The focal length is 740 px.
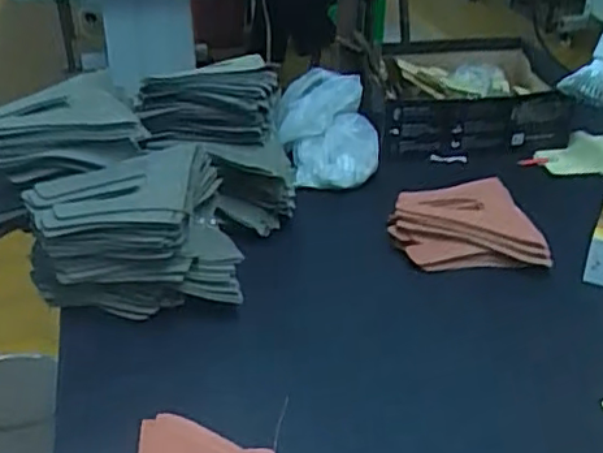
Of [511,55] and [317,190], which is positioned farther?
[511,55]

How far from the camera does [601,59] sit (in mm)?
1103

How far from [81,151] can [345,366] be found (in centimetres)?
42.4

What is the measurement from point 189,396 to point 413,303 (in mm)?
314

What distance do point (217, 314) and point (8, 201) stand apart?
0.303m

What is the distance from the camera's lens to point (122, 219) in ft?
2.730

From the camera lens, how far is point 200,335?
902 millimetres

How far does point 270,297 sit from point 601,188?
0.575 m

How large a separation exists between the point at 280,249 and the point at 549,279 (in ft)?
1.174

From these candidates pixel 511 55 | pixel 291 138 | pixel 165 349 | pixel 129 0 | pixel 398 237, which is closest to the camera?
pixel 165 349

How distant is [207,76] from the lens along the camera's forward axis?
3.321 ft

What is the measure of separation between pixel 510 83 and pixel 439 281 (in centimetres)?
51.4

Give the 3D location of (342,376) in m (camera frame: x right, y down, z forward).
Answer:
(0.051, 0.186, 0.923)

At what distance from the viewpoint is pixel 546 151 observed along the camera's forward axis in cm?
122.1

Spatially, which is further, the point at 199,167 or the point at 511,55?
the point at 511,55

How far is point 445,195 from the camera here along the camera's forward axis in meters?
1.025

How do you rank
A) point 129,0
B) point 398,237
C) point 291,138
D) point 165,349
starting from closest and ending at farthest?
1. point 165,349
2. point 398,237
3. point 291,138
4. point 129,0

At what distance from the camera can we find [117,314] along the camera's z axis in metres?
0.886

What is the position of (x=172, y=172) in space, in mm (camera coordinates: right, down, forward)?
(-157, -66, 903)

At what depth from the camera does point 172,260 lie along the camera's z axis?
852 mm

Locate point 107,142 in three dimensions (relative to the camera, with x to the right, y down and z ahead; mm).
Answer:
(-242, -104, 923)

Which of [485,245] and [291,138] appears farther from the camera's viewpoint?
[291,138]

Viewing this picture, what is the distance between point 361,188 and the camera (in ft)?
3.841
